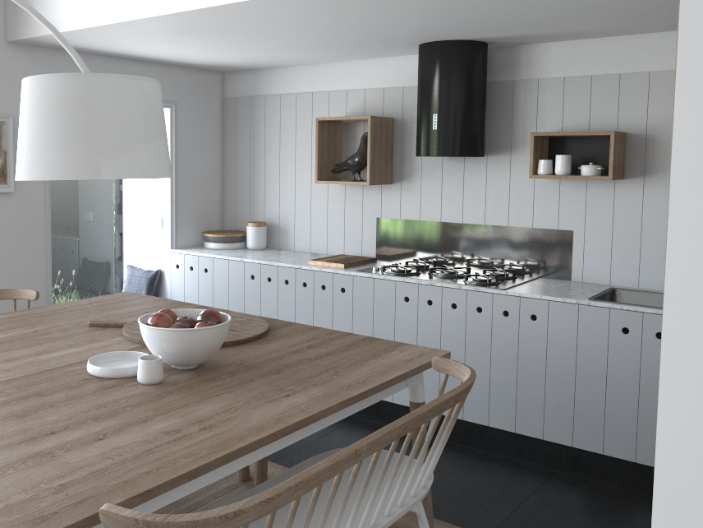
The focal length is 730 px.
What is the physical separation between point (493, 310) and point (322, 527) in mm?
2525

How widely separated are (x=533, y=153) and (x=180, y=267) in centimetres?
273

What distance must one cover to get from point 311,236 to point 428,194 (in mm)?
1026

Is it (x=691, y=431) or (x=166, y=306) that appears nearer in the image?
(x=691, y=431)

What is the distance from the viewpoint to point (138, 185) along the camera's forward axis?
5644mm

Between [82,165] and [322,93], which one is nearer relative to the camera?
[82,165]

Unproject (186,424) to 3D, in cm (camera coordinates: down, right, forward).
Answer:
(43, -44, 194)

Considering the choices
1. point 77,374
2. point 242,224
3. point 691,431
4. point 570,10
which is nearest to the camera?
point 691,431

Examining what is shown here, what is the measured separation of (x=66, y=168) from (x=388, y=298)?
2.79m

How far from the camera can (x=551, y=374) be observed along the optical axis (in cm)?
395

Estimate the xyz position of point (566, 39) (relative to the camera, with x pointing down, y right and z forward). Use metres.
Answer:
(-1.30, 1.23, 4.24)

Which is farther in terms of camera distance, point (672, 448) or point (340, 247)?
point (340, 247)

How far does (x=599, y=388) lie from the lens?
382 cm

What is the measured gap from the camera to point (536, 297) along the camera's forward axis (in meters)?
3.94

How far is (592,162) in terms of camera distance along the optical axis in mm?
4257

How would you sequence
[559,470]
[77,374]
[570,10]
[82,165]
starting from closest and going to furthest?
[82,165], [77,374], [570,10], [559,470]

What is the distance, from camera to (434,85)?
14.1 ft

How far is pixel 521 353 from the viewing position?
4028 mm

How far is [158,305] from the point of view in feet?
11.3

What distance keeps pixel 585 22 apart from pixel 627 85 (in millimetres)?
580

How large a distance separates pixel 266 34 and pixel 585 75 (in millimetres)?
1843

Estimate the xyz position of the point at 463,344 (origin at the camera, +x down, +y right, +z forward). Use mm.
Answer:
(450, 632, 4210)

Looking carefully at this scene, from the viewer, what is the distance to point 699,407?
64 centimetres
